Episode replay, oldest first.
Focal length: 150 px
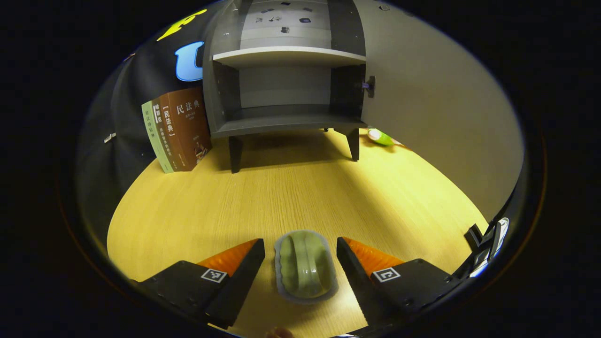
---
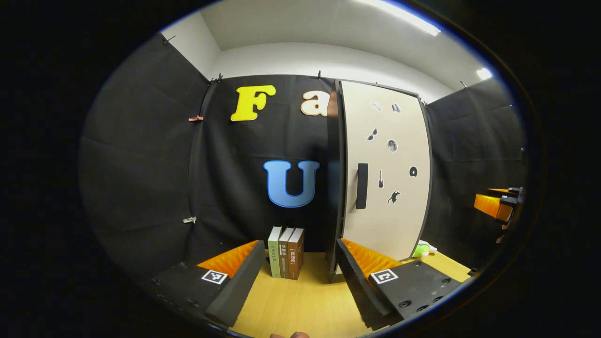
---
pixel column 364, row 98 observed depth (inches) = 16.9
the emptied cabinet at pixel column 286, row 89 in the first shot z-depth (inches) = 19.0
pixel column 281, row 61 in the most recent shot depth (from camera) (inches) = 34.1
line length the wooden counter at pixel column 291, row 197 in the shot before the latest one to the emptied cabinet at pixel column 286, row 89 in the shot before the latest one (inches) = 17.7
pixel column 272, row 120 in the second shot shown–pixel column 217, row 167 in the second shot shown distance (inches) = 17.6
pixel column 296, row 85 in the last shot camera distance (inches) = 33.5
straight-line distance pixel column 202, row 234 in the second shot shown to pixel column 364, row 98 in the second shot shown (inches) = 43.9
